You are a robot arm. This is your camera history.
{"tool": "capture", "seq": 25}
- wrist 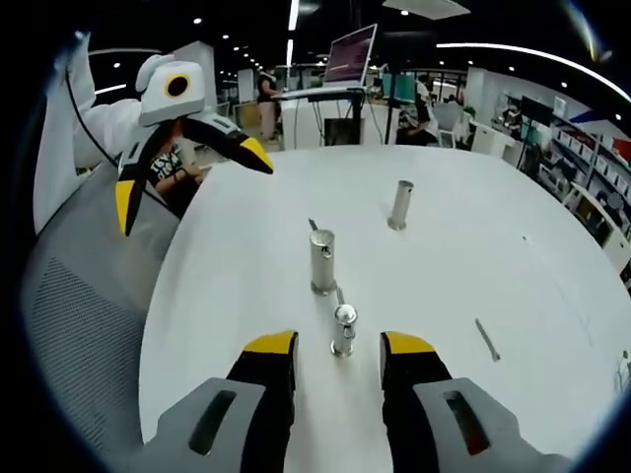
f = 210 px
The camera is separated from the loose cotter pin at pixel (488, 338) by 0.146 meters.
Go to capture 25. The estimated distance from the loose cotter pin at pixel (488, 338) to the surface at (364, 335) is 0.131 meters.
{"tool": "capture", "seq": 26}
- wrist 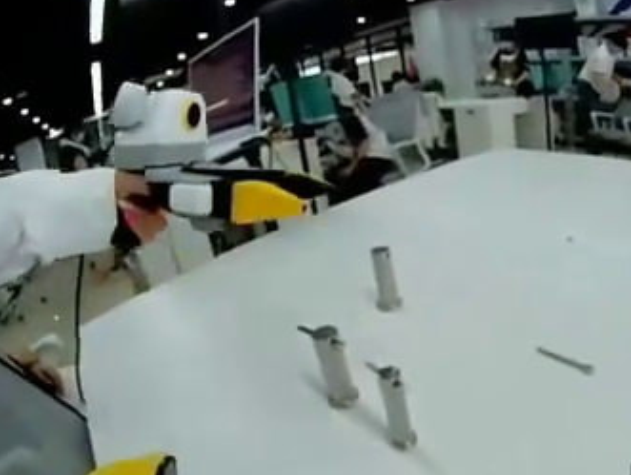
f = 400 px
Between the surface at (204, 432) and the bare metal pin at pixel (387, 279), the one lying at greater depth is the bare metal pin at pixel (387, 279).
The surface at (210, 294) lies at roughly 0.553 meters from the camera.
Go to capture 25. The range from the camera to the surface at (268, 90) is 2.692 meters.
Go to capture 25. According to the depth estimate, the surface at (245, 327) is 0.168 meters from the camera.
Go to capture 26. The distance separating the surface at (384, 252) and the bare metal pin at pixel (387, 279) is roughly 0.029 meters.
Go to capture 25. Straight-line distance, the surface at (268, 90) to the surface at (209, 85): 1.648 meters.
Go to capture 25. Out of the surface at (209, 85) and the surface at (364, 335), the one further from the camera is the surface at (209, 85).
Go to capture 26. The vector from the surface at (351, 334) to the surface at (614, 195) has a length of 0.564 meters.
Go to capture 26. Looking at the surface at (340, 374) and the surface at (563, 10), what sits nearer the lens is the surface at (340, 374).
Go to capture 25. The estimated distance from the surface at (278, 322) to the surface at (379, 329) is 0.090 meters.
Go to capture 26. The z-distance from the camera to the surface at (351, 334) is 0.379 meters.
